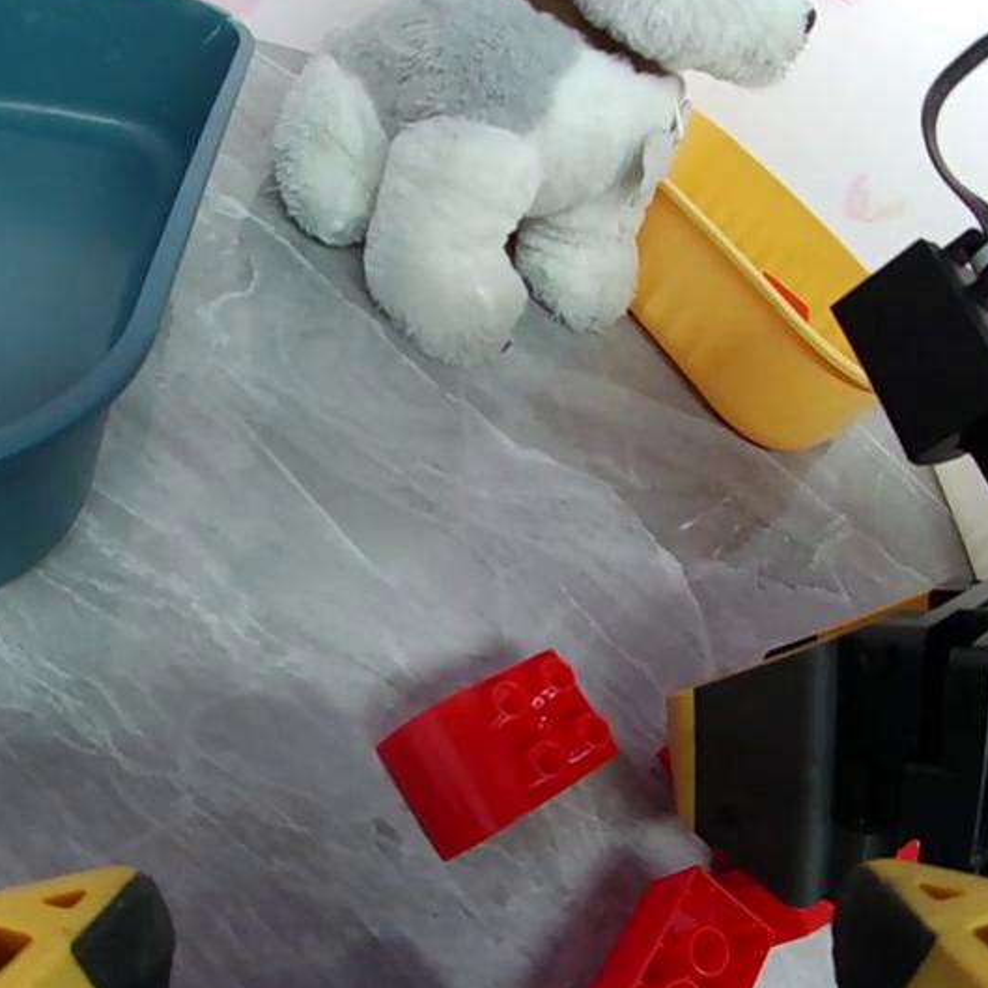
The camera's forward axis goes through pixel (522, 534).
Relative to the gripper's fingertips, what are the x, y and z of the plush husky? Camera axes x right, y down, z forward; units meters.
(-0.009, -0.173, 0.134)
